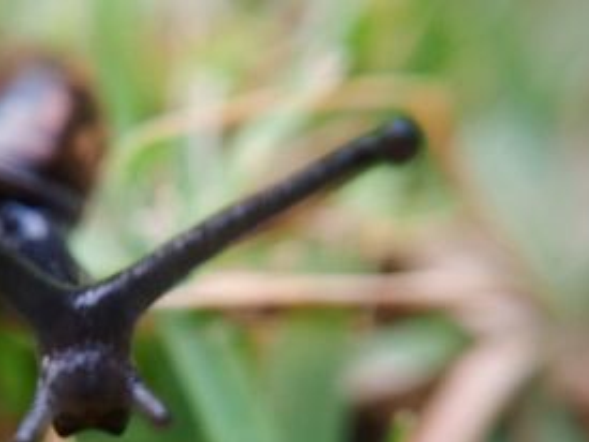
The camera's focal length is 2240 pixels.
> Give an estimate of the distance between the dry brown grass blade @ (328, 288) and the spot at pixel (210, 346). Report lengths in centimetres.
0.6 cm.
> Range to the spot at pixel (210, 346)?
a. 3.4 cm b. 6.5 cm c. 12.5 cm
b
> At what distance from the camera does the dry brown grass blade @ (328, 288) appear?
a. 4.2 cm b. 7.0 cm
b
